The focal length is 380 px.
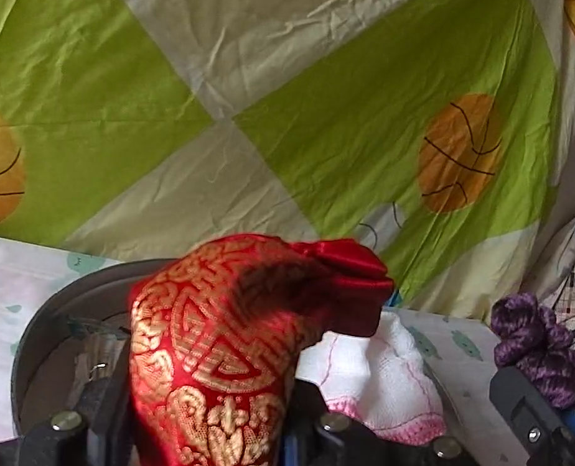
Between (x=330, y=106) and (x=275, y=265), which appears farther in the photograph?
(x=330, y=106)

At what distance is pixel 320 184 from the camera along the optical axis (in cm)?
41.3

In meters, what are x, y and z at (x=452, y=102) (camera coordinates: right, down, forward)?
(0.204, -0.154, 0.409)

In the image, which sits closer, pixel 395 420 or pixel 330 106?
pixel 395 420

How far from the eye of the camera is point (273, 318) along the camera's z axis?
3.74 inches

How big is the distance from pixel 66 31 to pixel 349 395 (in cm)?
34.3

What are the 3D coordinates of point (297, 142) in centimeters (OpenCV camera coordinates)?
(1.2, -9.2, 38.3)

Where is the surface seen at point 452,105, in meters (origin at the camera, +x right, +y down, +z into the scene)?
(0.205, -0.150, 0.410)

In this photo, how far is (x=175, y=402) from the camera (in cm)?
7.4

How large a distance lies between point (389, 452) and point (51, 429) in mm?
75

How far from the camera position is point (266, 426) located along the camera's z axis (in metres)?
0.073

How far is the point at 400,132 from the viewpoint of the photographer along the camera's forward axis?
1.350ft

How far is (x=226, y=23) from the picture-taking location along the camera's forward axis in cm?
29.4

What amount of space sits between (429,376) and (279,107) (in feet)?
0.870

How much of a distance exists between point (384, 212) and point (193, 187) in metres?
0.221

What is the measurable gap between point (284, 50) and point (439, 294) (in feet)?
1.272

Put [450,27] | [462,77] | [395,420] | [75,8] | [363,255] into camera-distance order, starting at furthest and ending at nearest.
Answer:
[462,77] > [450,27] > [75,8] > [395,420] > [363,255]

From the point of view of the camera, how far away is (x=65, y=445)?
0.190 feet

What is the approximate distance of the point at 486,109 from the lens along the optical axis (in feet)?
1.364

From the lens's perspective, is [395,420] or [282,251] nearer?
[282,251]

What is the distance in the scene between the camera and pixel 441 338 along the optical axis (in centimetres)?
46.1

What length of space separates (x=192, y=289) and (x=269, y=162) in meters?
0.304

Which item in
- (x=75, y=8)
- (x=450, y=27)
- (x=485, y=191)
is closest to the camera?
(x=75, y=8)
